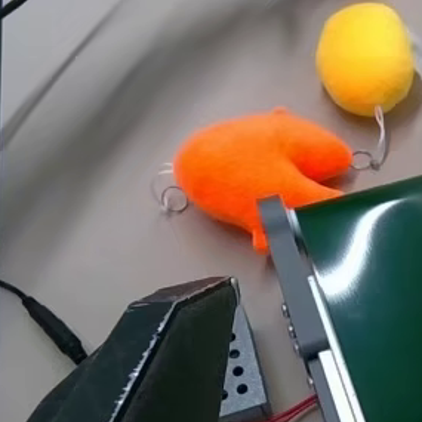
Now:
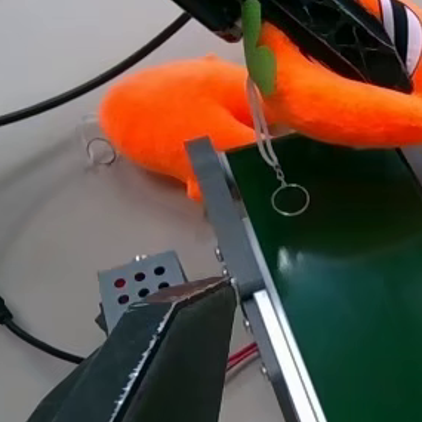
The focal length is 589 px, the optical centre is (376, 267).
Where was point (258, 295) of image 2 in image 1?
[322, 355]
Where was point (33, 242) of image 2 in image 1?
[109, 285]
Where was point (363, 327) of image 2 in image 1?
out of view
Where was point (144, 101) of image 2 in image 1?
[218, 155]
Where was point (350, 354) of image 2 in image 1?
[410, 416]
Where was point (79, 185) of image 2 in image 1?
[153, 232]
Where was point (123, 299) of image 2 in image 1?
hidden
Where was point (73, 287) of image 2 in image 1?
hidden
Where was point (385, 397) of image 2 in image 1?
out of view
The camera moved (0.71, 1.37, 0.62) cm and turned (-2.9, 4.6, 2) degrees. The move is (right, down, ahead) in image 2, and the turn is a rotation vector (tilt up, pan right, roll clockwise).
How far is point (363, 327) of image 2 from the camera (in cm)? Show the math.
Same point in image 1: out of view, so can't triangulate
Depth by eye ≈ 24.6 cm
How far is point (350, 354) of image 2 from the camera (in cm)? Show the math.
Same point in image 1: (410, 416)
Lens distortion: small
With the camera's turn undone = (410, 416) rotated by (2.9, -4.6, -2) degrees = (367, 384)
Shift in y = 384 - 354 = 30 px
Pixels from centre = 384 - 267 = 117 px
Depth = (focal length × move down - pixels from centre × move ahead) / shift = (589 × 1.37 - 117 × 0.62) / 30 = (806.93 - 72.54) / 30 = 734.39 / 30 = 24.5 cm
